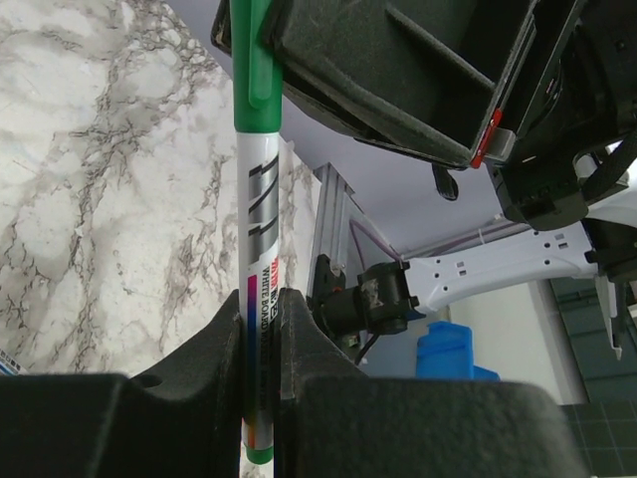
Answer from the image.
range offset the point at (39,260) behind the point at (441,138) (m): 0.187
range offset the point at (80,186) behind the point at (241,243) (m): 0.263
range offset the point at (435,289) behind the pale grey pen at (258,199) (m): 0.429
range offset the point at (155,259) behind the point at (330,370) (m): 0.335
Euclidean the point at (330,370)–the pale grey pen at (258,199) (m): 0.042
